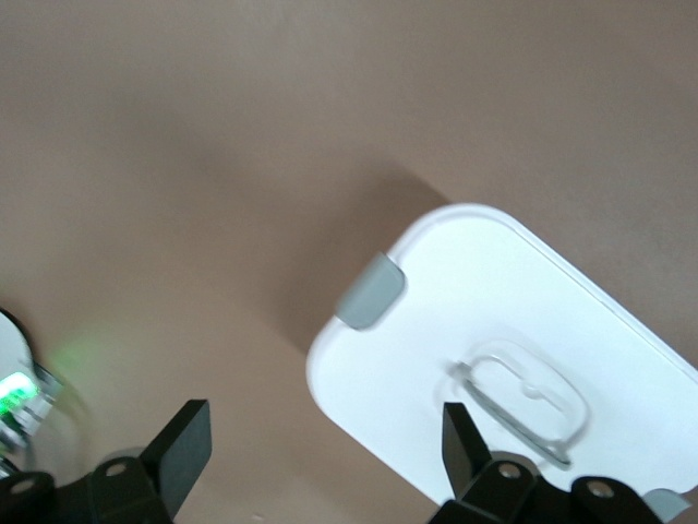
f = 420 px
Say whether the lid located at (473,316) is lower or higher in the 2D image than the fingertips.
higher

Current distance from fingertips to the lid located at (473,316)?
21 centimeters

